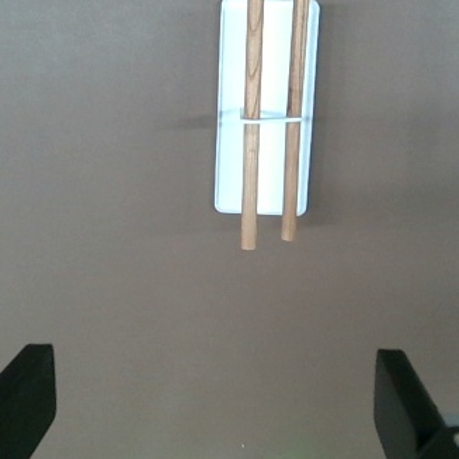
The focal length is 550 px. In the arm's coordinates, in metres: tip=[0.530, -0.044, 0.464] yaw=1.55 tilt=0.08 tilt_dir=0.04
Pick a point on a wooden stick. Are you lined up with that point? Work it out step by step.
Wooden stick: pixel (299, 6)
Going straight down, the gripper lands at: (239, 162)
Offset right in the image ≈ 0.060 m
Offset up in the image ≈ 0.156 m
Image right, in the arm's axes = (cos(yaw), sin(yaw)) = (cos(1.55), sin(1.55)) = (0.021, 1.000)
Image up, in the arm's axes = (-sin(yaw), cos(yaw)) = (-1.000, 0.021)
Move = offset right × image right + offset up × image up = 0.060 × (0.021, 1.000) + 0.156 × (-1.000, 0.021) = (-0.155, 0.063) m
Goal = tip + move = (0.530, -0.044) + (-0.155, 0.063) = (0.375, 0.019) m
Distance to move = √((-0.155)² + 0.063²) = 0.167 m
Lined up (within 0.02 m)? 0.167 ≥ 0.02, so no
